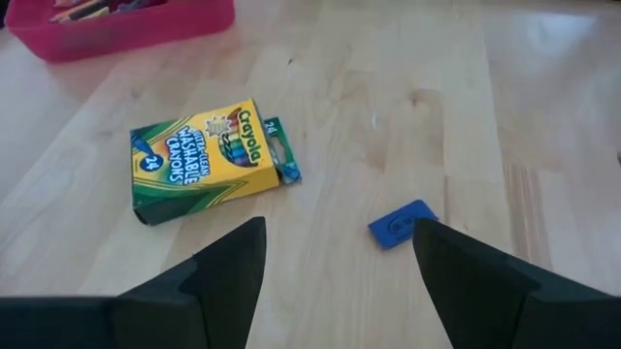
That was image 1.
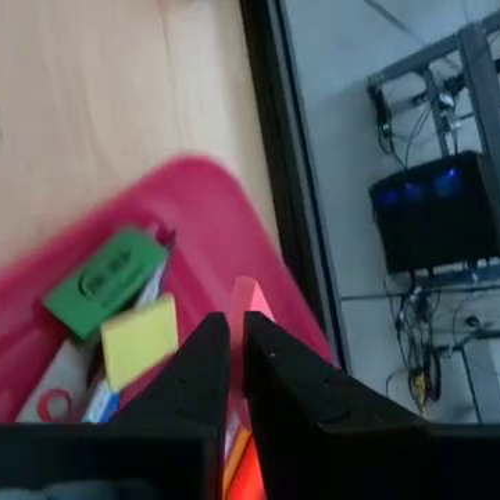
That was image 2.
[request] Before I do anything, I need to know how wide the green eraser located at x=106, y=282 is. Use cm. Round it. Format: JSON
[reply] {"estimate_cm": 2}
